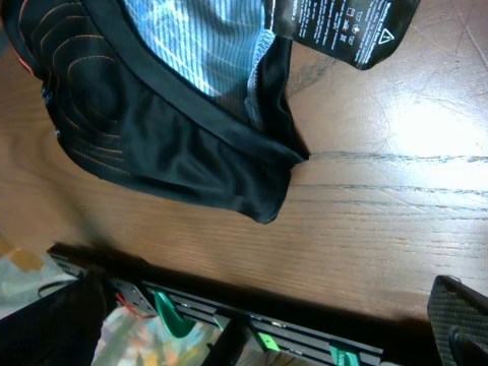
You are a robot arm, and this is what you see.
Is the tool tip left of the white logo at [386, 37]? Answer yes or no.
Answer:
yes
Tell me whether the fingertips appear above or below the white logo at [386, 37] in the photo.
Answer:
The fingertips appear below the white logo at [386, 37] in the photo.
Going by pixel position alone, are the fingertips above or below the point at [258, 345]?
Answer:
In the frame, the fingertips are above the point at [258, 345].
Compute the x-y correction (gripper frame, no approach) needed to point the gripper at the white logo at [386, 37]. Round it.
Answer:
Shift 5 centimeters to the right and 7 centimeters up.
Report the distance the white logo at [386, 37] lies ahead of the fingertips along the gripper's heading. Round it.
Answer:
Something like 7 centimeters.
